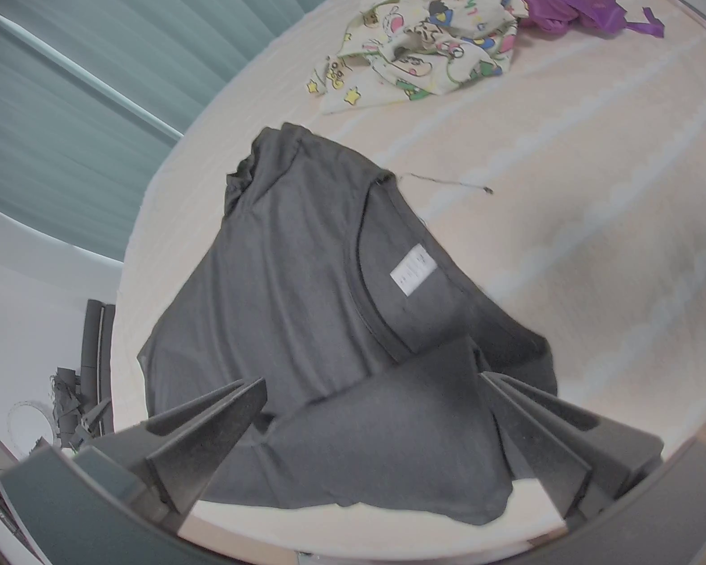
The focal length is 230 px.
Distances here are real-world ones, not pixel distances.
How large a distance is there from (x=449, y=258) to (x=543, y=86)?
0.20 metres

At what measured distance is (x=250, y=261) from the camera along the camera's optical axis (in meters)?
0.26

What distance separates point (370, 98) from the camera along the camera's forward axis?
0.22 metres

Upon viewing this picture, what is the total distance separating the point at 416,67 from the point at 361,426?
32.6cm

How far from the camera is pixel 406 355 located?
14.7 centimetres

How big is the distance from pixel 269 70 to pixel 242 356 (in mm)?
738

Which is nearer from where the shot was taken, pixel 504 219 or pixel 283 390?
pixel 504 219

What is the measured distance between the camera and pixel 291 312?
0.20 m

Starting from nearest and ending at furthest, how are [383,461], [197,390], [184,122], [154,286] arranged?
[383,461] → [197,390] → [154,286] → [184,122]

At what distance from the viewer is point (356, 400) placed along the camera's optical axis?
15.5cm

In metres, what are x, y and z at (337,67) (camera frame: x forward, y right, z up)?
(0.227, -0.024, 0.273)

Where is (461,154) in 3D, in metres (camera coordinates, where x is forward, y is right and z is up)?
(0.162, 0.088, 0.104)

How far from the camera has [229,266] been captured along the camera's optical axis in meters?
0.28

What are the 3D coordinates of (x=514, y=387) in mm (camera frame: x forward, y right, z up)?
(71, 59, -40)

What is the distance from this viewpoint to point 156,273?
47.9 cm

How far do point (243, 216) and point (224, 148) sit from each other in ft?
0.99

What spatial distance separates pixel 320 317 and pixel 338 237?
0.07m

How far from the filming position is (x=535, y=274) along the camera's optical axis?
12.1 cm

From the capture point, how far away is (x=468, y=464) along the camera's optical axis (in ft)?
0.35

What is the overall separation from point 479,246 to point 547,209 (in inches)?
2.21

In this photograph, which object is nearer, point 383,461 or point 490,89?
point 383,461

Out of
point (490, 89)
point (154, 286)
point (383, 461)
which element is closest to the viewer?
point (383, 461)
